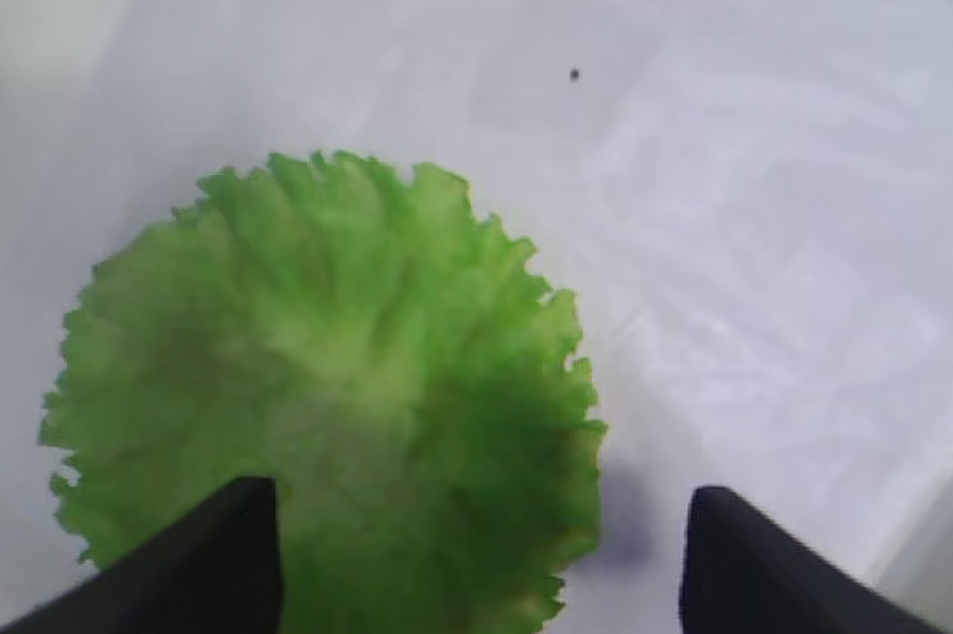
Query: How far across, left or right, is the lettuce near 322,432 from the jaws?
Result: left by 1.3 in
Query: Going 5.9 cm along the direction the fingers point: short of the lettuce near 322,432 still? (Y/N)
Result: N
